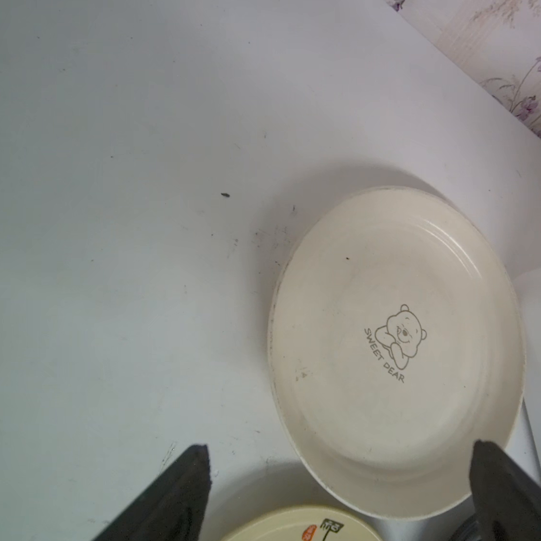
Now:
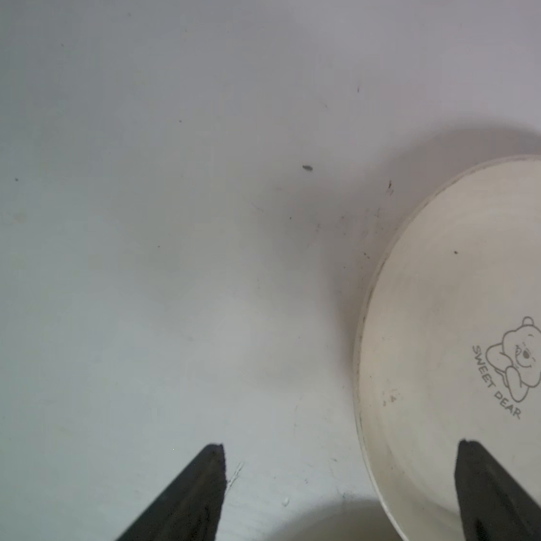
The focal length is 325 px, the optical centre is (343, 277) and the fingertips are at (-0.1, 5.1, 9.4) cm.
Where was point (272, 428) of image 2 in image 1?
[201, 409]
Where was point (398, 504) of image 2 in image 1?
[314, 460]
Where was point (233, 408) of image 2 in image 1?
[166, 395]
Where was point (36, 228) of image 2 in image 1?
out of view
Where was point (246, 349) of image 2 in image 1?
[176, 343]
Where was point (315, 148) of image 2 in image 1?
[229, 180]
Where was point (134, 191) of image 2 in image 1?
[70, 215]
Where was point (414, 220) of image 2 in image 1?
[308, 234]
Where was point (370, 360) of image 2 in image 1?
[282, 345]
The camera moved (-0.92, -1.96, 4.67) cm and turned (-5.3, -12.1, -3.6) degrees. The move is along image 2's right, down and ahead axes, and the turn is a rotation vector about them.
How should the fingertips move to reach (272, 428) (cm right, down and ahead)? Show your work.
In image 1: (201, 409)
Lens distortion: small
With the camera's turn undone = (201, 409) rotated by (5.3, 12.1, 3.6) degrees = (274, 362)
Parallax in y = 362 - 428 = -66 px
Pixels from centre = 362 - 277 = 85 px
Depth = (focal length * move down - pixels from centre * move ahead) / parallax = (325 * (-1.96) - 85 * 4.67) / (-66) = (-637 - 396.95) / (-66) = -1033.95 / (-66) = 15.7 cm
Right of the camera: about -3.4 cm
Down from the camera: about 6.8 cm
From the fingertips = (right, down, depth) - fingertips = (-3.4, 6.8, 15.7) - (-0.1, 5.1, 9.4) = (-3.3, 1.7, 6.3) cm
Between the fingers? no
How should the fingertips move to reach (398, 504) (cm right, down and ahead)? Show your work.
In image 1: (314, 460)
Lens distortion: small
With the camera's turn undone = (314, 460) rotated by (5.3, 12.1, 3.6) degrees = (373, 422)
Parallax in y = 422 - 504 = -82 px
Pixels from centre = 422 - 277 = 145 px
Depth = (focal length * move down - pixels from centre * move ahead) / parallax = (325 * (-1.96) - 145 * 4.67) / (-82) = (-637 - 677.15) / (-82) = -1314.15 / (-82) = 16.0 cm
Right of the camera: about 2.7 cm
Down from the camera: about 10.5 cm
From the fingertips = (right, down, depth) - fingertips = (2.7, 10.5, 16.0) - (-0.1, 5.1, 9.4) = (2.8, 5.4, 6.6) cm
Between the fingers? no
